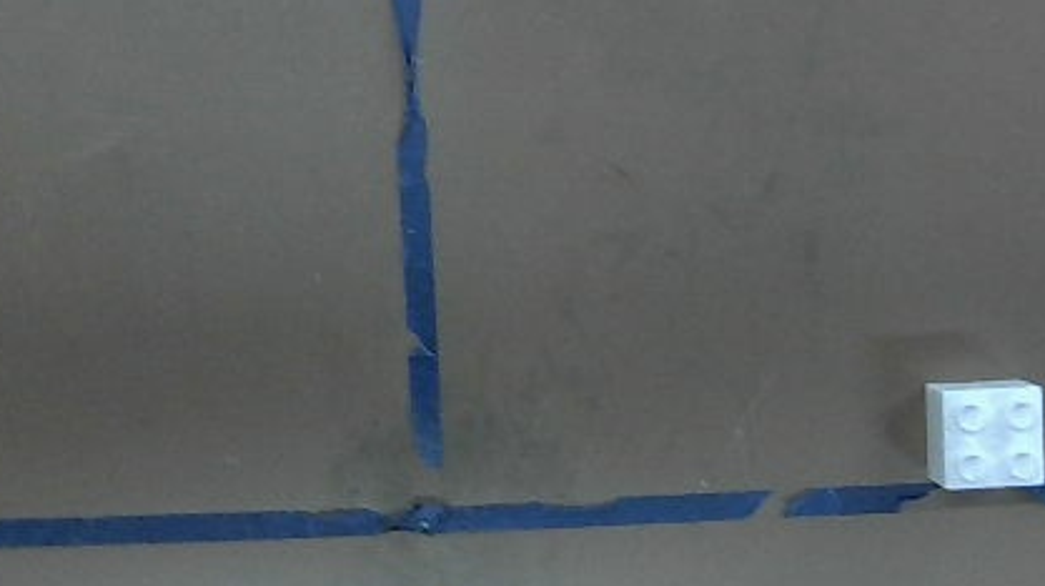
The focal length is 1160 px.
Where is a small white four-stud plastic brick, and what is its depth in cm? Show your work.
Position in the image: (986, 424)
Edges: (927, 437), (1042, 433)
Apparent size = sqrt((1042 - 927)^2 + (437 - 433)^2) = 115 px
True size ≈ 3.5 cm
Distance from the camera = focal length * true size / apparent size = 1160 * 3.5 / 115 = 35.3 cm
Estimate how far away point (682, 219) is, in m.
0.37
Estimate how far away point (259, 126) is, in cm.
36.5
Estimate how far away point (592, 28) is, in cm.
36.3
